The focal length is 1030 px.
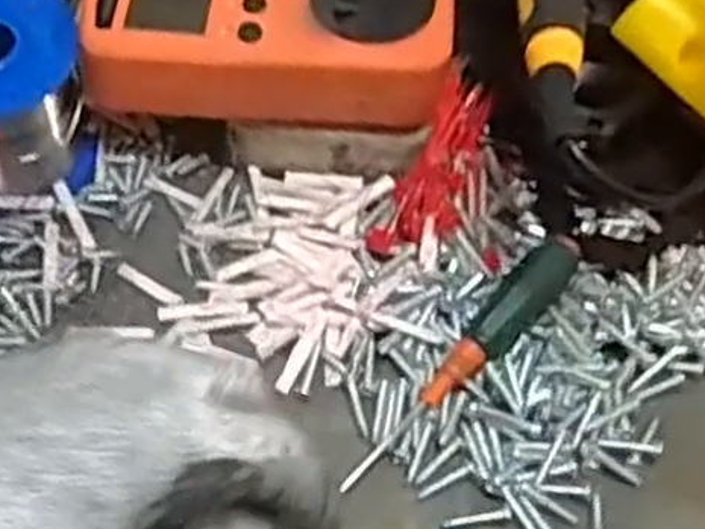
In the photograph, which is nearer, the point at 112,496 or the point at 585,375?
the point at 112,496

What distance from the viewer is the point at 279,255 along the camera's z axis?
14.86 inches

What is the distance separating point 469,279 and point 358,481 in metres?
0.084

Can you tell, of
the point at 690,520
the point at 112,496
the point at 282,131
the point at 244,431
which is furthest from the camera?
the point at 282,131

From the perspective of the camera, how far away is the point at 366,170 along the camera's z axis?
39.4 centimetres

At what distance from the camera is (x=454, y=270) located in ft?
1.240

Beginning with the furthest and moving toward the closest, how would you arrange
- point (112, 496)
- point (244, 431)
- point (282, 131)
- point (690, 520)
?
point (282, 131) > point (690, 520) > point (244, 431) > point (112, 496)

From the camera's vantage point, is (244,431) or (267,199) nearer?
(244,431)

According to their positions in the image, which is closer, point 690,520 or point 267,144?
point 690,520

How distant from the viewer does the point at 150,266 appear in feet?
1.238

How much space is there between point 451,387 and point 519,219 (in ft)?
0.228

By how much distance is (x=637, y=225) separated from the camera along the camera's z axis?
39.7cm

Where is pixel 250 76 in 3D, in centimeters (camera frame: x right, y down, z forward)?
(-3.5, -6.4, 35.7)

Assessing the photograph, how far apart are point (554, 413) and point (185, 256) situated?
14.0 centimetres

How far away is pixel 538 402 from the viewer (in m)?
0.358

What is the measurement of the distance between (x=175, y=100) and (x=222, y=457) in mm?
175

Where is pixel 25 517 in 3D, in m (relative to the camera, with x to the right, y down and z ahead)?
(-0.066, 0.051, 0.200)

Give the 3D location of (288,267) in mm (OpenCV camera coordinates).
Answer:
(-24, 1, 375)

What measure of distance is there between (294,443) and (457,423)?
0.114 meters

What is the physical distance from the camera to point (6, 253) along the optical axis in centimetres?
37.1

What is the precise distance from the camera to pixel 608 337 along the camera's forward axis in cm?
37.2

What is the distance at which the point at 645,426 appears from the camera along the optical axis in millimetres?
362

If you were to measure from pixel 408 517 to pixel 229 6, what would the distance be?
0.183 meters
